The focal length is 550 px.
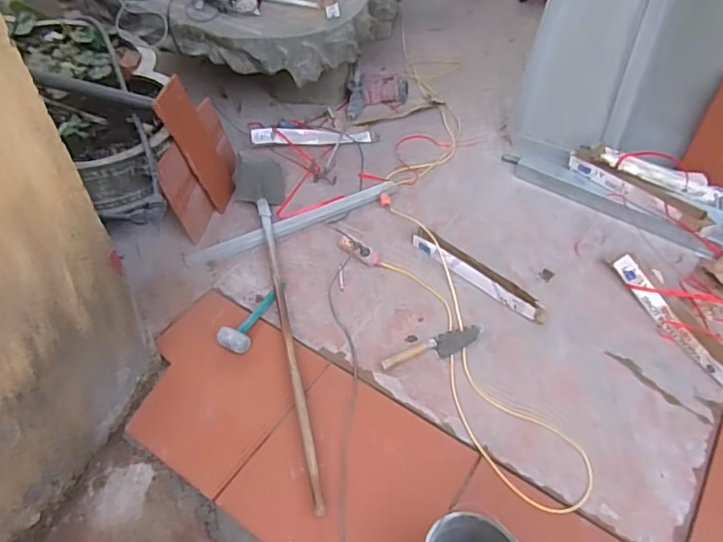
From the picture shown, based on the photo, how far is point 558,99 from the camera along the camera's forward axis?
2.195 meters

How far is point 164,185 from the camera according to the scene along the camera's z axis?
1.898 m

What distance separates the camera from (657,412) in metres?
1.562

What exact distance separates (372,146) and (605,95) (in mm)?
957

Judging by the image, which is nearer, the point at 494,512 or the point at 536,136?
the point at 494,512

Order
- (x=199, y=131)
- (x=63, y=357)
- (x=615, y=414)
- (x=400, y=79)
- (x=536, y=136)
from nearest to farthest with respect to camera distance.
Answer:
(x=63, y=357) < (x=615, y=414) < (x=199, y=131) < (x=536, y=136) < (x=400, y=79)

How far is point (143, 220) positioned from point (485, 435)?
115.5cm

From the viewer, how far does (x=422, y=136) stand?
8.105 feet

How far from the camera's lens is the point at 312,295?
188.2 cm

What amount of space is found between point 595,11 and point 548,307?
112.2cm

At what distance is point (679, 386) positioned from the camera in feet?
5.449

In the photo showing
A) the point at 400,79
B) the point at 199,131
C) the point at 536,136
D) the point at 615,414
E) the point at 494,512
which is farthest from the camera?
the point at 400,79

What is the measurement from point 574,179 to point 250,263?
132.8cm

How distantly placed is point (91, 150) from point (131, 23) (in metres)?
0.870

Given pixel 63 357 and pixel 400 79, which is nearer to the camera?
pixel 63 357

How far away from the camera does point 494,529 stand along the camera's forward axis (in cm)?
117.9

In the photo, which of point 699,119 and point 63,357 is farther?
point 699,119

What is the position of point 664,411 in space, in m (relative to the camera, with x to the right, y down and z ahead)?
(0.866, 0.403, 1.560)

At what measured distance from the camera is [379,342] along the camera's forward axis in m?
1.730

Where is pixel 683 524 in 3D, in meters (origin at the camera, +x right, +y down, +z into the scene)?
(0.835, 0.660, 1.414)

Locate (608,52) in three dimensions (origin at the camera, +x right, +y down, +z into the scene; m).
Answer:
(0.927, -0.819, 2.046)

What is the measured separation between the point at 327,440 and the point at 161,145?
1139 mm

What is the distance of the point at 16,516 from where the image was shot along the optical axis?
4.157ft
